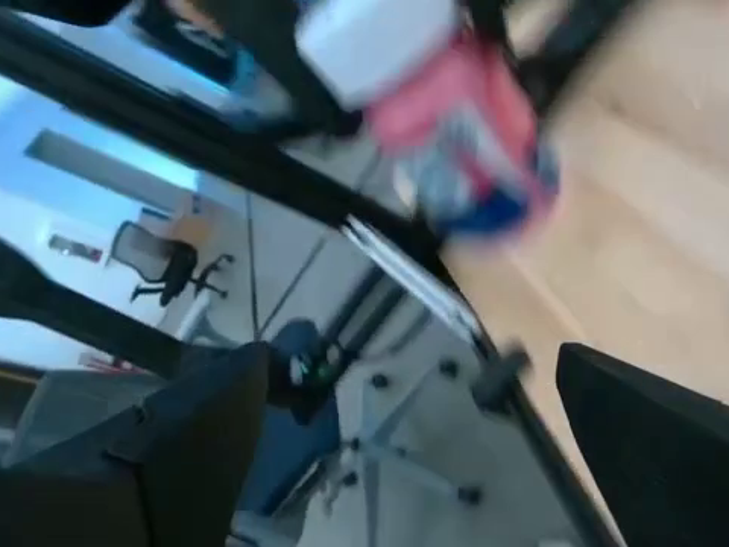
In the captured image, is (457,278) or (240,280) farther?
(240,280)

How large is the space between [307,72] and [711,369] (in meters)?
0.281

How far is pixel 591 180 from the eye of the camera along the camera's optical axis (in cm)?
39.2

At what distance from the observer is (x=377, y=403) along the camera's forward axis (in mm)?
1776

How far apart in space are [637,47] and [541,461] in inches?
13.27

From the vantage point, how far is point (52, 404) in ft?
4.258

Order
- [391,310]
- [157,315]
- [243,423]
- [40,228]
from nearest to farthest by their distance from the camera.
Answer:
[243,423], [391,310], [40,228], [157,315]

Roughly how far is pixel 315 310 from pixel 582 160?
2329 mm

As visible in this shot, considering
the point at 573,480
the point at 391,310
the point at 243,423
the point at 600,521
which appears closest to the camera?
the point at 243,423

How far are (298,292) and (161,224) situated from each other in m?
2.142

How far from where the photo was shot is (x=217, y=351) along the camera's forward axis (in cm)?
58.7

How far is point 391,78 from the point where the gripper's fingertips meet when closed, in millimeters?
64

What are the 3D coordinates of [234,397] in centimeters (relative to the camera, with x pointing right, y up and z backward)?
(-2.2, -2.1, -8.5)

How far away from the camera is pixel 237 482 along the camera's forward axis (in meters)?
0.089

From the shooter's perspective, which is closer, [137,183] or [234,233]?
[137,183]

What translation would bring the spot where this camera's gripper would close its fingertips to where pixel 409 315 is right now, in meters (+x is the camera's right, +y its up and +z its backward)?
(0.039, -0.028, -0.447)

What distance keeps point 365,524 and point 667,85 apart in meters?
1.582

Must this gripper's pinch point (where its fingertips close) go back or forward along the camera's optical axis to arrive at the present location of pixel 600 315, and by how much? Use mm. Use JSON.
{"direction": "forward", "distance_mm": 236}

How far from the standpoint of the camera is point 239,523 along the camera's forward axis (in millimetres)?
1200

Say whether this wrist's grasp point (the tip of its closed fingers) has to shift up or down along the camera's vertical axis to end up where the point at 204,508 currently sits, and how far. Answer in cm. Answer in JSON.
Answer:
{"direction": "down", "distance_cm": 1.7}

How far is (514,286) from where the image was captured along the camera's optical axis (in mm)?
421

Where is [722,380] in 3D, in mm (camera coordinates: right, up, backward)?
(199, -60, -269)

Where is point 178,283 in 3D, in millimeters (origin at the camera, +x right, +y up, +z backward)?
(-1630, -87, -4336)

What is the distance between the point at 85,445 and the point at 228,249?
4.668 meters

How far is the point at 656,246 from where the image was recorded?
327mm

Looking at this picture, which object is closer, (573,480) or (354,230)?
(573,480)

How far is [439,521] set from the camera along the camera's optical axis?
4.726 feet
